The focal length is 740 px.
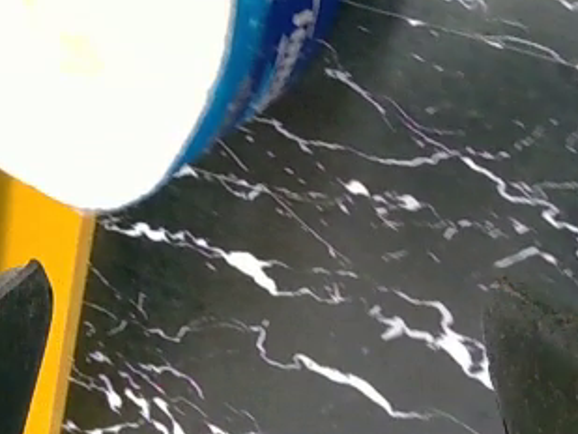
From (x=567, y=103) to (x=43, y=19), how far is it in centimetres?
17.0

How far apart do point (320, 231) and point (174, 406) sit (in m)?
0.145

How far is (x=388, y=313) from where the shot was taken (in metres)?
0.310

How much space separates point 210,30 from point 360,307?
0.168 meters

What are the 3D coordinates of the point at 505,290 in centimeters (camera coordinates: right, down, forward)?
(4.0, 1.4, 13.7)

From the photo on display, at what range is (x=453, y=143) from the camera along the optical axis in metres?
0.271

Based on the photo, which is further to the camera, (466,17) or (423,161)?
(423,161)

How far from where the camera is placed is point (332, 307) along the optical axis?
32.2 centimetres

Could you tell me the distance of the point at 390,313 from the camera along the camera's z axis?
31.0 cm

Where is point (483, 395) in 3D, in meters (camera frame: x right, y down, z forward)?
(0.079, 0.073, 0.302)

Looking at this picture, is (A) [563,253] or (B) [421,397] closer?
(A) [563,253]

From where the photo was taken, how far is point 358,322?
318mm

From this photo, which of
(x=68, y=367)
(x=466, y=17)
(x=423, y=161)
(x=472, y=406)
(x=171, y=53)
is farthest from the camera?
(x=68, y=367)

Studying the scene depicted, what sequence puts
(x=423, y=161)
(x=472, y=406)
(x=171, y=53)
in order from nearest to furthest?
(x=171, y=53), (x=423, y=161), (x=472, y=406)

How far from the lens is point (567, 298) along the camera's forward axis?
0.272 metres

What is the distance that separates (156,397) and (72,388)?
0.063m

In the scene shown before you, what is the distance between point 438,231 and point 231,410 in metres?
0.153

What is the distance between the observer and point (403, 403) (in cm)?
32.2

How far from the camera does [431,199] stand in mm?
283

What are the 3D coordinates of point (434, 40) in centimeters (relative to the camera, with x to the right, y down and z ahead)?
(5.2, -6.3, 26.1)

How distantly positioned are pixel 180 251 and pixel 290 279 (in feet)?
0.194

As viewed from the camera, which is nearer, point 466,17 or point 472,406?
point 466,17

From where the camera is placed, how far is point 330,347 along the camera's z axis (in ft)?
1.083
